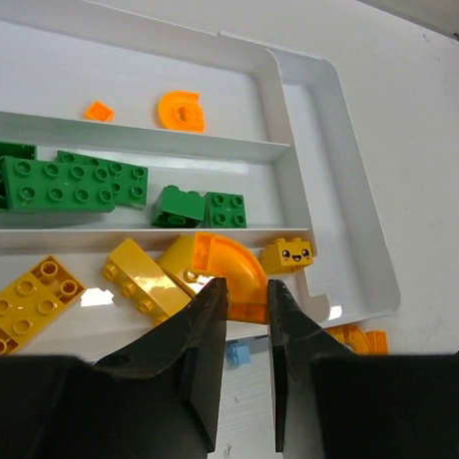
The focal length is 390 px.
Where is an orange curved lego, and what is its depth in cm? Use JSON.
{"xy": [181, 114], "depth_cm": 33.6}
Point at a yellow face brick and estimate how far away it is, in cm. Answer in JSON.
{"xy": [284, 256], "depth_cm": 30.8}
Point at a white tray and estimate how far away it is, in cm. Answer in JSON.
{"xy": [30, 62], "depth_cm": 29.0}
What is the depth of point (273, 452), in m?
0.292
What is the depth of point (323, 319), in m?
0.308
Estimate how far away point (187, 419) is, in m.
0.067
